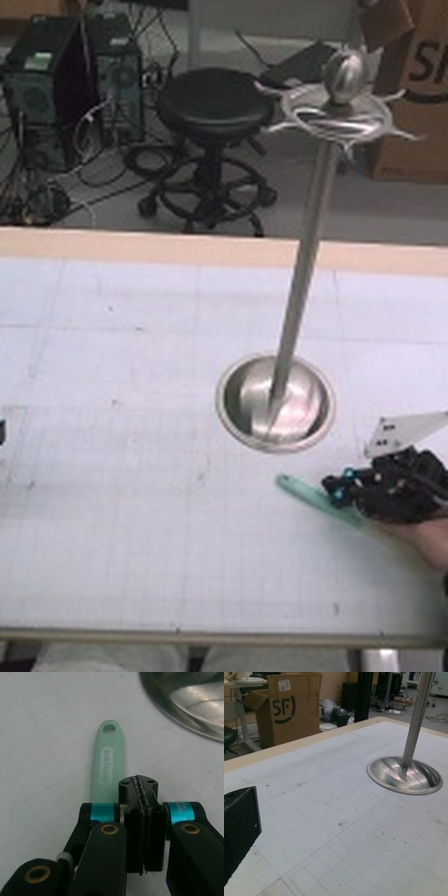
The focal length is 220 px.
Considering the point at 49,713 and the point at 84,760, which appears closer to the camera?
the point at 84,760

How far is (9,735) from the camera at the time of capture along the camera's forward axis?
0.482 ft

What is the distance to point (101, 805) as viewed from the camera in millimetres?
83

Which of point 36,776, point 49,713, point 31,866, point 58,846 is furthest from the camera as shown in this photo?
point 49,713

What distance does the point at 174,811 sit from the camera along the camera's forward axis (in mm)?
74

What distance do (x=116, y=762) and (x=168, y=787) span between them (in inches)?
1.25

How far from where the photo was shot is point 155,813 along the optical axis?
70 millimetres

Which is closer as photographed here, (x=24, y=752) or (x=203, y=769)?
(x=203, y=769)

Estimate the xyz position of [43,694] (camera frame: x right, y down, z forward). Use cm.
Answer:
(-5.1, -6.6, 16.0)

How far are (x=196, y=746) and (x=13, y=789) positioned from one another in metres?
0.110

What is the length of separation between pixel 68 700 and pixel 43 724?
0.026 m

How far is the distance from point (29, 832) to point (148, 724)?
93mm

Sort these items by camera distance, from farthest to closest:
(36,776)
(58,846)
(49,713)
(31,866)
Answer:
(49,713)
(36,776)
(58,846)
(31,866)

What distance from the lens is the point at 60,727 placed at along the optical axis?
14.5 centimetres

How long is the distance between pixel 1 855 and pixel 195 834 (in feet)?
0.317

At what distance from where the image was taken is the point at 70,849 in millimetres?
69

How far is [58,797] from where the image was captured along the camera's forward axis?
0.121 m

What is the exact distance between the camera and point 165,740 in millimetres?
128

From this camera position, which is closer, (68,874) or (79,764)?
(68,874)

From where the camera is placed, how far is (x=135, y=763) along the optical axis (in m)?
0.125

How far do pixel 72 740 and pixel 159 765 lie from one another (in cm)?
5.7

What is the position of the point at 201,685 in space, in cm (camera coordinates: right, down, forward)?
(5.7, -6.2, 13.6)

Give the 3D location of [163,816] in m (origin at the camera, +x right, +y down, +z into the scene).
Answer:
(0.017, 0.011, 0.071)
